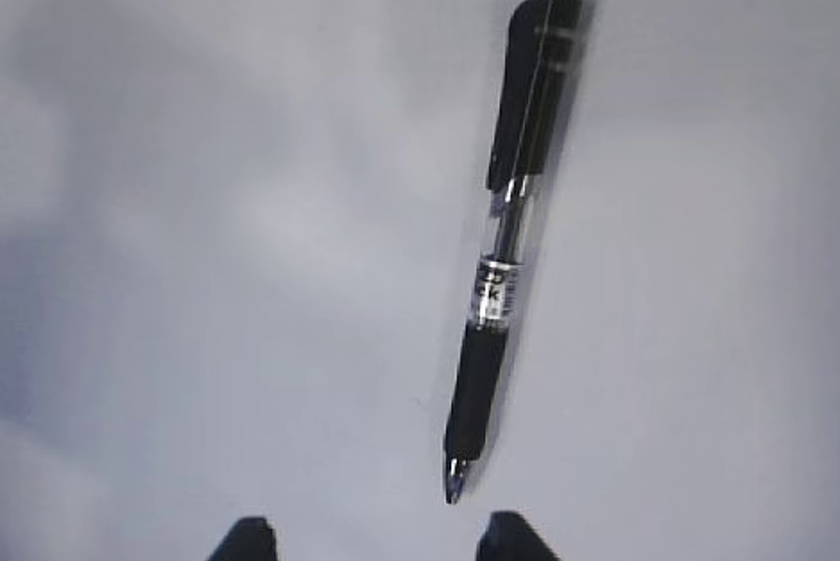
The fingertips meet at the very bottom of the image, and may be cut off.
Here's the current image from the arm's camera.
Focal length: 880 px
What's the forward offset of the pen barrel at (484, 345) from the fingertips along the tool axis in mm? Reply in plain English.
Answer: Roughly 115 mm ahead of the tips.
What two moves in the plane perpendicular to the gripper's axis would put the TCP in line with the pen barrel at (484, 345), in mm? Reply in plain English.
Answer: Move the gripper 33 mm right and 21 mm down.
